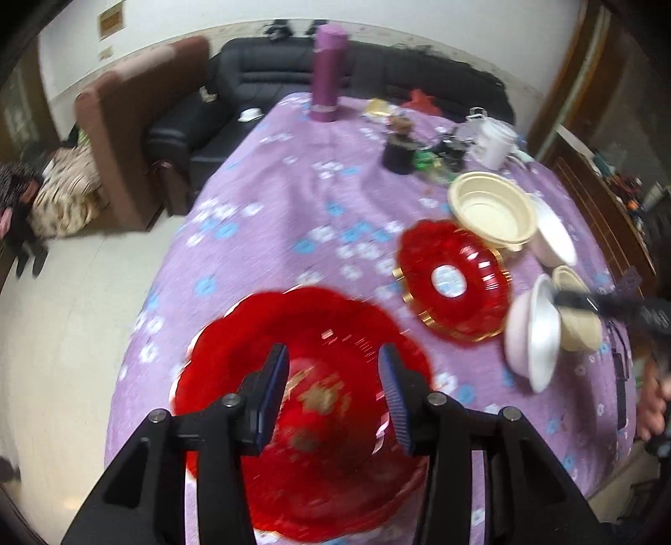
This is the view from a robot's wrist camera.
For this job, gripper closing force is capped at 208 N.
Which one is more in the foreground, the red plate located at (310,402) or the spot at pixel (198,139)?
It looks like the red plate located at (310,402) is nearer.
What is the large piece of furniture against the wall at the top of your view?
It is a black sofa.
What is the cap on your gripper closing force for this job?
My gripper closing force is capped at 208 N.
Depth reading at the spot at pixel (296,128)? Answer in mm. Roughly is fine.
Looks like 428 millimetres.
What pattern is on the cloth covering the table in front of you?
White and blue flowers
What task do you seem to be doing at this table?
I seem to be handling or sorting the dishes on the table.
